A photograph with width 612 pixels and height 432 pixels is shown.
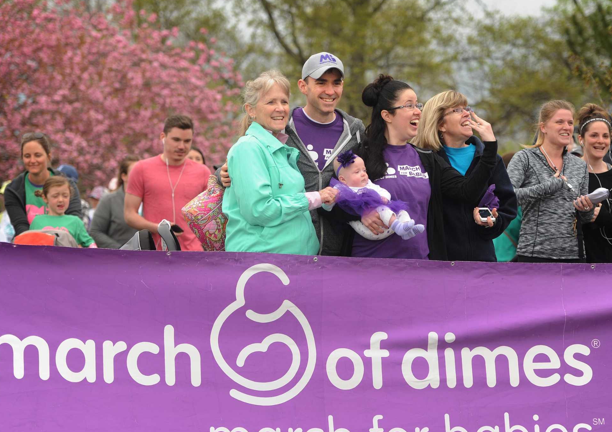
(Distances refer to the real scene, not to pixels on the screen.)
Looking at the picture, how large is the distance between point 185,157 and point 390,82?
4.33m

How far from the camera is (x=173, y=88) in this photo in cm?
4165

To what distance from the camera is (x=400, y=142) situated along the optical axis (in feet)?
30.8

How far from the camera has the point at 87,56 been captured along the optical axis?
3840cm

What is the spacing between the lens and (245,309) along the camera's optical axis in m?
8.19

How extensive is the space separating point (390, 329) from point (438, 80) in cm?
4580

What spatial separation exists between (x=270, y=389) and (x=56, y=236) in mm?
4429

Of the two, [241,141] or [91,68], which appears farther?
[91,68]

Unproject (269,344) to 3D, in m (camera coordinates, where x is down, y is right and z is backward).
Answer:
(0.65, -0.18, -8.14)

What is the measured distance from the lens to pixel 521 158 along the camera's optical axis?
11.0 metres

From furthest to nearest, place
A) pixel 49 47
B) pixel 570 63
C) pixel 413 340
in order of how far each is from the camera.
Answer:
pixel 570 63 > pixel 49 47 > pixel 413 340

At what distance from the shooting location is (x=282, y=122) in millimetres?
8923

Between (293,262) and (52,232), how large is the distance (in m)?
4.36

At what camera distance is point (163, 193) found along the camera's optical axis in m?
13.2

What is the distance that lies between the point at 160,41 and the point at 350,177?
1470 inches

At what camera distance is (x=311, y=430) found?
795cm

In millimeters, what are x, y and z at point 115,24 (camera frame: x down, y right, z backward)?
(-5127, -5097, -42841)

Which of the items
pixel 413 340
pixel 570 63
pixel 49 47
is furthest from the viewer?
pixel 570 63

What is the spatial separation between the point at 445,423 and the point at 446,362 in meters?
0.34

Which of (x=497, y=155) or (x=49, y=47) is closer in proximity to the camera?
(x=497, y=155)

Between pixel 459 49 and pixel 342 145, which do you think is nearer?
pixel 342 145

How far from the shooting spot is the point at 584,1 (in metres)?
52.9

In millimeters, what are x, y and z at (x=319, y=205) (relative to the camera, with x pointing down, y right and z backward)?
(-54, 72, -8539)
